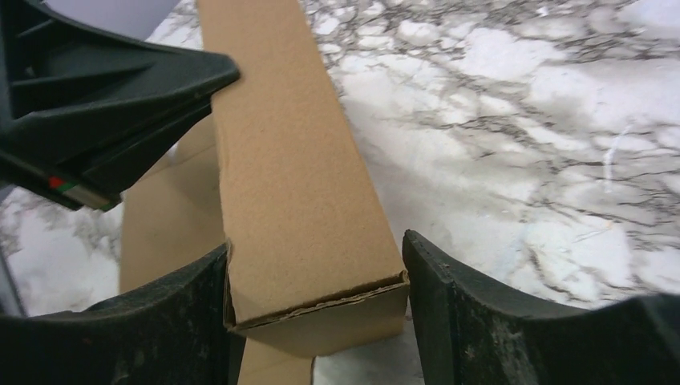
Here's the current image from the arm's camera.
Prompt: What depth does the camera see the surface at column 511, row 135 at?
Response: roughly 0.196m

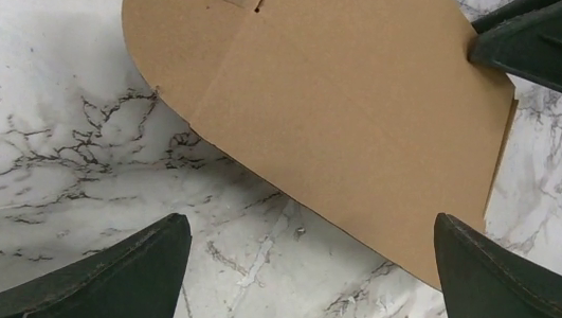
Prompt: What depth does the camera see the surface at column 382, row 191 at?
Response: roughly 0.200m

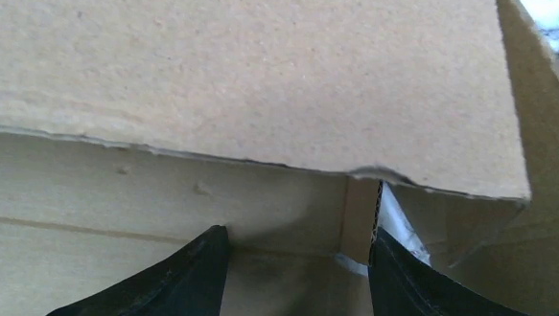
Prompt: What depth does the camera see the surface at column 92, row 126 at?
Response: roughly 0.074m

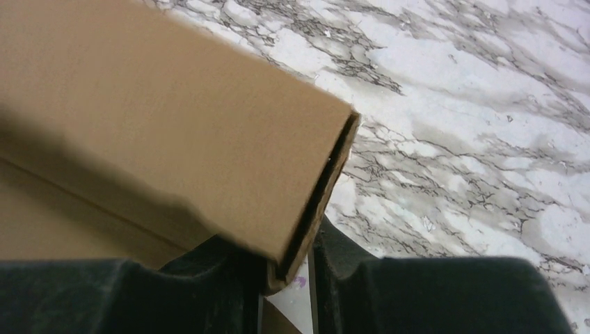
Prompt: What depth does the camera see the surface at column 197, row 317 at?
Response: roughly 0.054m

